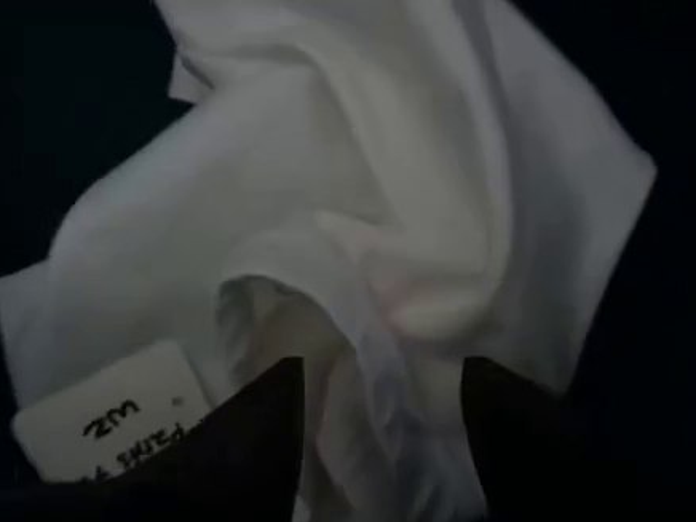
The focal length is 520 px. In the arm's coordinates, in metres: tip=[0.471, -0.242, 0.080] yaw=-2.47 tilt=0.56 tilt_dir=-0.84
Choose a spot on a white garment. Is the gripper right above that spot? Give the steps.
White garment: pixel (369, 345)
Where the gripper would land: (381, 378)
Offset right in the picture ~ -0.003 m
Offset up in the picture ~ 0.007 m
Picture right, in the arm's axes = (cos(yaw), sin(yaw)) = (cos(-2.47), sin(-2.47)) = (-0.783, -0.622)
Picture up, in the arm's axes = (-sin(yaw), cos(yaw)) = (0.622, -0.783)
Move = offset right * picture right + offset up * picture up = -0.003 * (-0.783, -0.622) + 0.007 * (0.622, -0.783) = (0.007, -0.004) m
Goal = tip + move = (0.471, -0.242) + (0.007, -0.004) = (0.478, -0.246) m
Length of the move = sqrt(0.007**2 + (-0.004)**2) = 0.008 m
Lined up (within 0.02 m)? 0.008 < 0.02, so yes
